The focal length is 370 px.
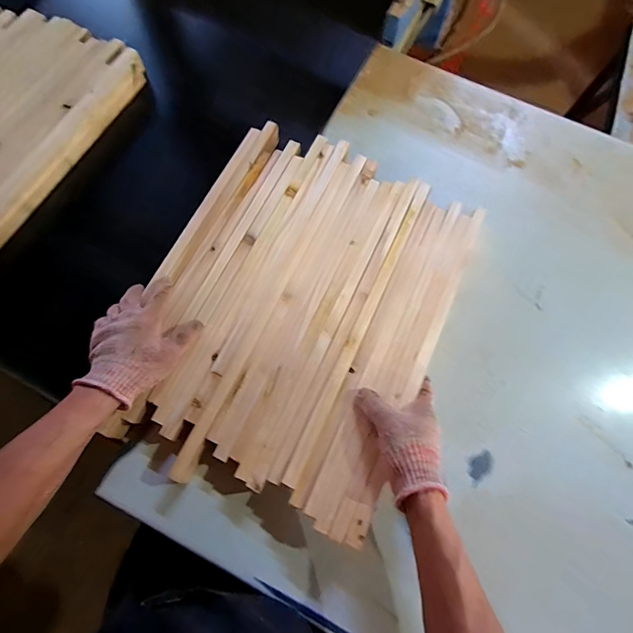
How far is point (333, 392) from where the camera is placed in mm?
482

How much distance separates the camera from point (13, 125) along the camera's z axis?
0.63m

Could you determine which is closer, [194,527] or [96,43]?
[194,527]

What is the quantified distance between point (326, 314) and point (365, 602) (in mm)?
359

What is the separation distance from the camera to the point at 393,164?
0.63 meters

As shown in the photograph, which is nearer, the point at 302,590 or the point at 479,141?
the point at 302,590

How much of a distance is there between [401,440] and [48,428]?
37.9 cm

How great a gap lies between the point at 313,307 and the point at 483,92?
56.3 centimetres

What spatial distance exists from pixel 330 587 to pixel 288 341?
1.010 feet

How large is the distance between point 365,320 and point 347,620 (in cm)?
36.4

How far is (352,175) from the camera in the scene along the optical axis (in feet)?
1.97

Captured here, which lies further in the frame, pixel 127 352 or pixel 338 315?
pixel 338 315

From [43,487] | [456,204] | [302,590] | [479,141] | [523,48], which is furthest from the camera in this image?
[523,48]

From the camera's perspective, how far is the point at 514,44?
1939 millimetres

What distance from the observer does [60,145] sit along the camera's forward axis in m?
0.63

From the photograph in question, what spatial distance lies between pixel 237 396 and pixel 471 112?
655 millimetres

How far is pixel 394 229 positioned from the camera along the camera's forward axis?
56.7 cm

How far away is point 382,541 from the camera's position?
47.3cm

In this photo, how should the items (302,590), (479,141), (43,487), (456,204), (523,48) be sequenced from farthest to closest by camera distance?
(523,48) → (479,141) → (456,204) → (302,590) → (43,487)

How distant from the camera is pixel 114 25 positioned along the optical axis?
0.85 metres

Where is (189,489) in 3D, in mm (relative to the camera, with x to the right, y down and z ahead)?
(-166, 226, 488)

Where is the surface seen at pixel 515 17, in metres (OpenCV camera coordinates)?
(0.993, -1.494, 1.863)

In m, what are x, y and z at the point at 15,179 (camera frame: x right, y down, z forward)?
(-0.481, -0.219, 0.595)
